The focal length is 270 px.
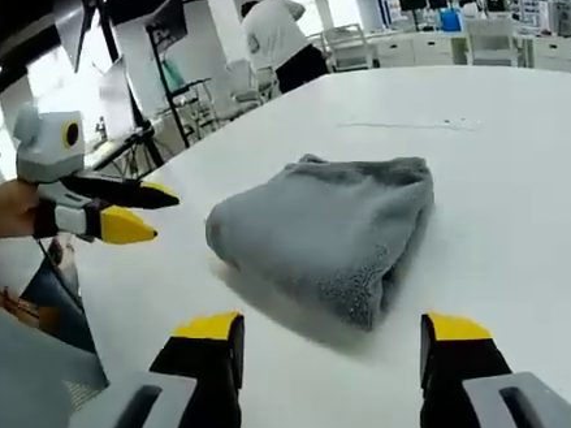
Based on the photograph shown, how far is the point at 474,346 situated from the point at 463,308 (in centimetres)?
12.1

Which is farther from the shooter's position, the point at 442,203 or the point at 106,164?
the point at 106,164

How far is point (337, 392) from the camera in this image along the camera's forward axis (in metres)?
0.15

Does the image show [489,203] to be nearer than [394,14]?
Yes

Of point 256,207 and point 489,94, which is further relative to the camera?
point 489,94

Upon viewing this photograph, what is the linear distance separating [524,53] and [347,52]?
1.86 metres

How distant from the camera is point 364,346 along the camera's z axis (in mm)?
175

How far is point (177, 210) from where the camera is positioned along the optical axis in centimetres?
46.3

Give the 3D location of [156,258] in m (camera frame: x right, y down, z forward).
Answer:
(-0.185, 0.065, 0.361)

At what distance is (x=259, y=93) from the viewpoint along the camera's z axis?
3.42 meters

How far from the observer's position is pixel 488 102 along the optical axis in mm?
423

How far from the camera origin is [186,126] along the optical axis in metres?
2.27

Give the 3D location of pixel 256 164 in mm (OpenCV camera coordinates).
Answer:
(-54, -90, 503)

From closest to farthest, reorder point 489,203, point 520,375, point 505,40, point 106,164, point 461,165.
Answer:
1. point 520,375
2. point 489,203
3. point 461,165
4. point 106,164
5. point 505,40

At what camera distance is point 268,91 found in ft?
11.93

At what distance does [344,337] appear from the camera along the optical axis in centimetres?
18.7

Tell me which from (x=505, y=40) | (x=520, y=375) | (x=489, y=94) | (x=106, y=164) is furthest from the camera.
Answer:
(x=505, y=40)

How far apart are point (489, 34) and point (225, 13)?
12.945 ft

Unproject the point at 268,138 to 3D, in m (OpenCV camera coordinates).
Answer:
(-0.040, -0.170, 0.610)

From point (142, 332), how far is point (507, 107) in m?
0.69

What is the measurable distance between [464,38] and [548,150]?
257.0 centimetres

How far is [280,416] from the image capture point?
152 millimetres

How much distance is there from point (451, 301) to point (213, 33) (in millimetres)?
5667
